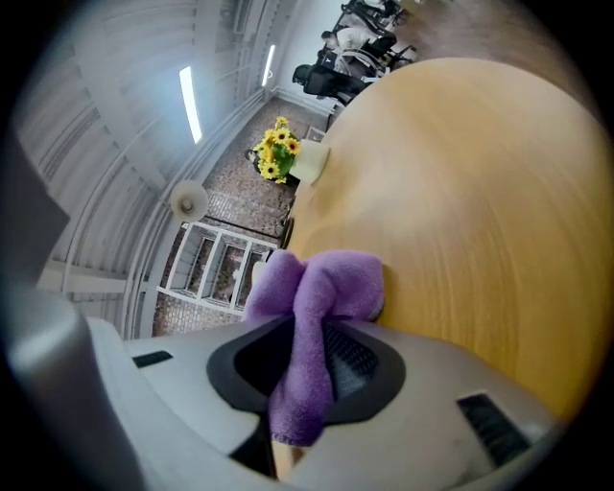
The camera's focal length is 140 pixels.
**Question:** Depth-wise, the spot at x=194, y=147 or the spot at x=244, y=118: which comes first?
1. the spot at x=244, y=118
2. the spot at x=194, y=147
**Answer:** 2. the spot at x=194, y=147

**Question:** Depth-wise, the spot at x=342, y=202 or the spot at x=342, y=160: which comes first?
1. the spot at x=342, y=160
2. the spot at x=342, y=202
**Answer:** 2. the spot at x=342, y=202

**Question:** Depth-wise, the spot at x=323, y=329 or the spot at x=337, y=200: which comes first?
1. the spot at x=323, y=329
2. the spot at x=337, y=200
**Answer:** 1. the spot at x=323, y=329

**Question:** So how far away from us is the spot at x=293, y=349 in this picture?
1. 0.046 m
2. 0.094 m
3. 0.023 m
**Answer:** 2. 0.094 m

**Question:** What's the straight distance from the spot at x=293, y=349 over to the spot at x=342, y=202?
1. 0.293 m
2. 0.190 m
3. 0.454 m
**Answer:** 2. 0.190 m

